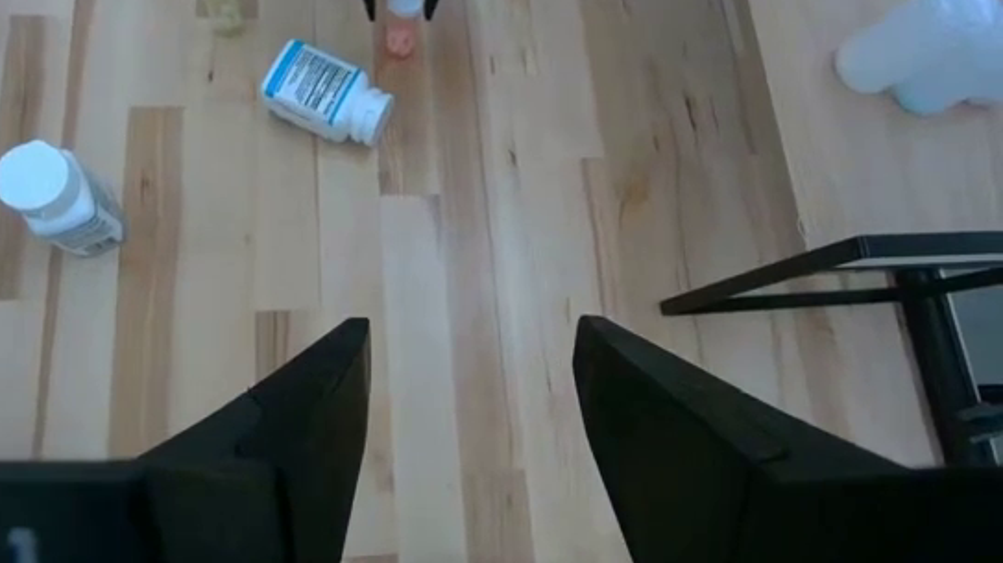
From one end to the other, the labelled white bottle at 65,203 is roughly 85 mm.
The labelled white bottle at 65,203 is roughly 45 mm across.
